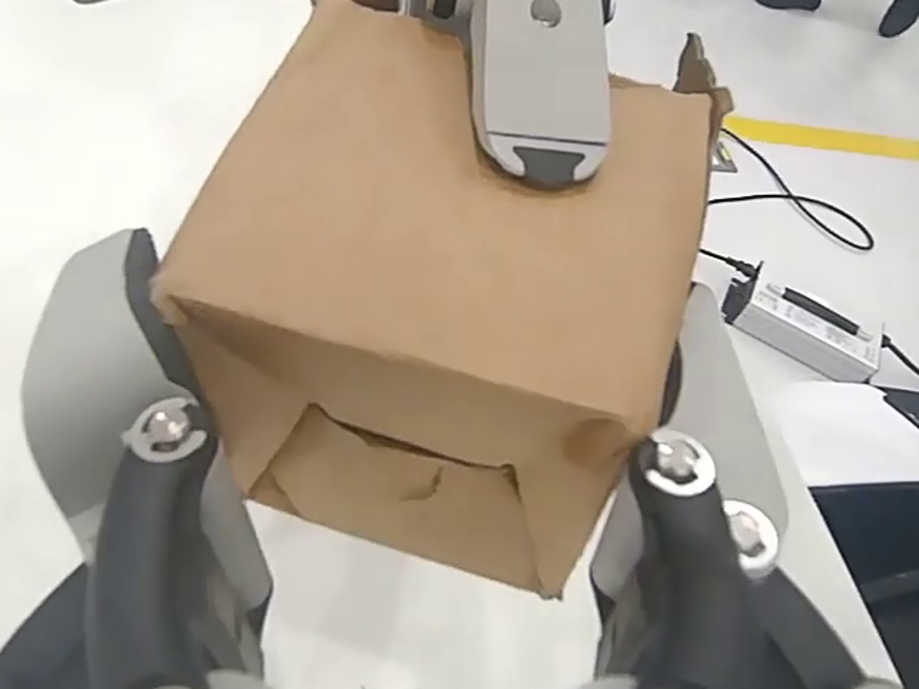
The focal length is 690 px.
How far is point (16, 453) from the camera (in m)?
0.26
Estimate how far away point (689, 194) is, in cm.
11.3
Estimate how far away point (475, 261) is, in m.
0.10
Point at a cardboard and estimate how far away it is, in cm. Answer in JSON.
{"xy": [430, 355], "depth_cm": 9.4}
